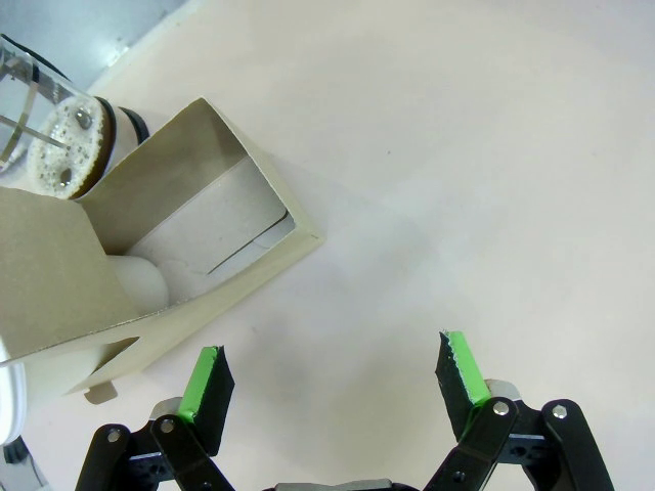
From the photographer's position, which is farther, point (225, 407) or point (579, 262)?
point (579, 262)

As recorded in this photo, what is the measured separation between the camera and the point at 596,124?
0.220 meters

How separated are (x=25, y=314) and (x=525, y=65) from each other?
1.094 feet

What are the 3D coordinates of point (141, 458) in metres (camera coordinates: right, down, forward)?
(-0.051, 0.057, 0.081)

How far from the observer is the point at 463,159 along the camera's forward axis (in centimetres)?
23.4

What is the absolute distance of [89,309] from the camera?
13.0 cm

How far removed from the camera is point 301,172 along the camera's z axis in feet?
0.822

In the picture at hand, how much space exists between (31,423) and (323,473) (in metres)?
0.326

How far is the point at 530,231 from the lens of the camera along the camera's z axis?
0.734 ft

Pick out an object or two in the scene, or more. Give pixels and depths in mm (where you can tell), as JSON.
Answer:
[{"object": "glass pitcher", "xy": [62, 154]}, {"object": "brown cardboard carrier", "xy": [174, 236], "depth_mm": 262}]

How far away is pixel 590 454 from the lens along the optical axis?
0.213 ft

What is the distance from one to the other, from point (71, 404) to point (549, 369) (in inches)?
15.83

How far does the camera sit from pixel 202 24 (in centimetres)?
27.5

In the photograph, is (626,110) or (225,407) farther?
(626,110)

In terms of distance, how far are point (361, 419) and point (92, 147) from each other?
0.246m

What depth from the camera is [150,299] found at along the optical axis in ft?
0.741

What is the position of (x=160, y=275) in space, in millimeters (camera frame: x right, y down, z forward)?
(-124, 18, 256)

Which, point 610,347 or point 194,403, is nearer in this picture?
point 194,403
